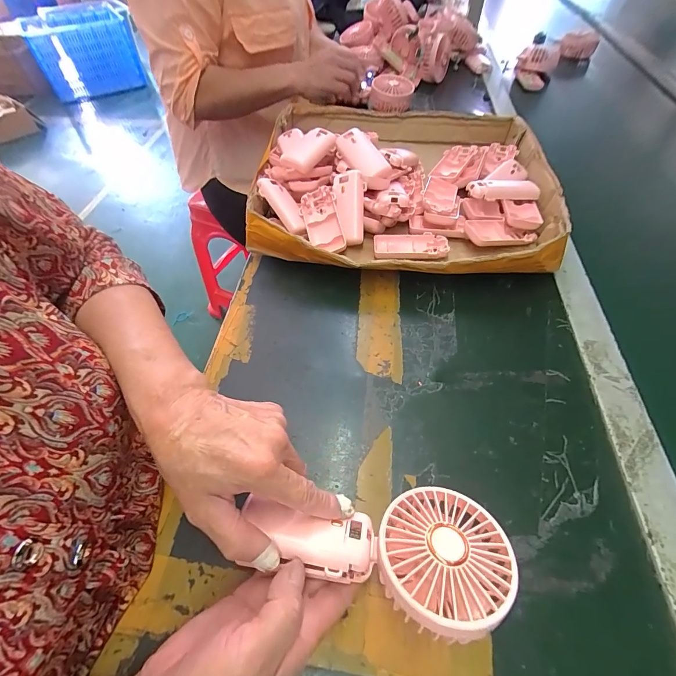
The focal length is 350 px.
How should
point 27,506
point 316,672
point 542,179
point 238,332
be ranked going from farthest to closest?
point 542,179 > point 238,332 > point 316,672 > point 27,506

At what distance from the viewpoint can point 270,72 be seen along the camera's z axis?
69.0 cm

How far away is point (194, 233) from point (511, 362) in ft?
3.514

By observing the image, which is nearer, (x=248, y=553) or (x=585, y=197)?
(x=248, y=553)

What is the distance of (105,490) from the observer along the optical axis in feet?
0.735

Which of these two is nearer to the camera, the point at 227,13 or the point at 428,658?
the point at 428,658

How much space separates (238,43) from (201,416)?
73.6 cm

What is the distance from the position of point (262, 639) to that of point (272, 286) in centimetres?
35.2

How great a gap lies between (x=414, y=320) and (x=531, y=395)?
0.142 m

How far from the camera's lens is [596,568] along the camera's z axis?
265mm

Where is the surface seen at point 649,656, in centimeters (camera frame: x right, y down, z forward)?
(20.8, 21.3, 23.4)

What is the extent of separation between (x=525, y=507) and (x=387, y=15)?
1.122 m

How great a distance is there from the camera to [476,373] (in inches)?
14.35

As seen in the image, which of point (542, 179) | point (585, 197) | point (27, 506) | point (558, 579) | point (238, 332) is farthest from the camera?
point (585, 197)

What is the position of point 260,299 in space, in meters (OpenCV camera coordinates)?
(-0.095, -0.047, 0.430)

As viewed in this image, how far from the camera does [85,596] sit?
0.211m

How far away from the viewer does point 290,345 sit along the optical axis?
1.291 feet

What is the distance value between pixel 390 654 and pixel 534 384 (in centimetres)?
26.4

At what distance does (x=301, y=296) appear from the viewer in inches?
17.34

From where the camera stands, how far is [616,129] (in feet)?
3.887

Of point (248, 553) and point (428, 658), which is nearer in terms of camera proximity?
point (248, 553)

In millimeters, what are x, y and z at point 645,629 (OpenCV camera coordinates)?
(213, 202, 243)

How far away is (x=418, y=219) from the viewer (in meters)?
0.519
